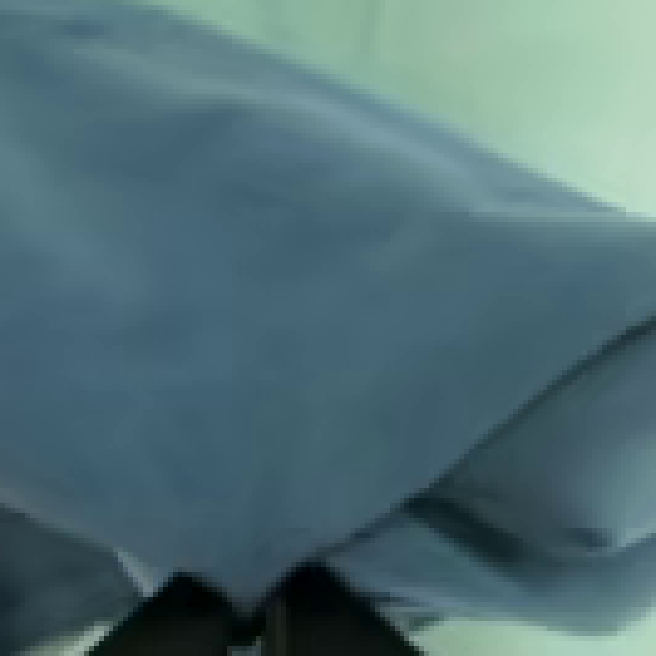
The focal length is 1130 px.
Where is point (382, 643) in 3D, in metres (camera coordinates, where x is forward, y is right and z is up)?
(0.148, 0.007, -0.041)

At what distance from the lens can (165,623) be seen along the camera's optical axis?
15.2 cm

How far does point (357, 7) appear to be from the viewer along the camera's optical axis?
1.104 ft

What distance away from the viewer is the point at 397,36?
33.5cm

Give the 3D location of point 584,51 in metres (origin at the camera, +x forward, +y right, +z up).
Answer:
(0.323, 0.071, 0.077)

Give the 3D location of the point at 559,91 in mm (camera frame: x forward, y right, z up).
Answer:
(326, 65, 67)

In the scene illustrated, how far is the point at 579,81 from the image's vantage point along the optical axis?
32.4cm

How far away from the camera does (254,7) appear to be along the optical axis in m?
0.343

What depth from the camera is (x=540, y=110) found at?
1.076 feet

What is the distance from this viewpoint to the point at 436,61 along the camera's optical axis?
333 mm

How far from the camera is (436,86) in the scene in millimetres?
334

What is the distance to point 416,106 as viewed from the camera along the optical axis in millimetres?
336
